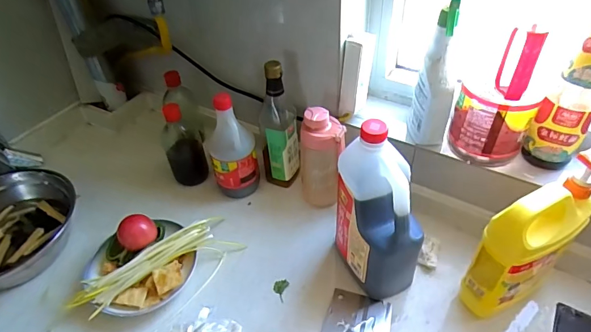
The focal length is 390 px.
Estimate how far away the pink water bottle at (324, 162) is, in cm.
68.8
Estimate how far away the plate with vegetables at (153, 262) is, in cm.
63.0
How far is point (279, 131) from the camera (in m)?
0.68
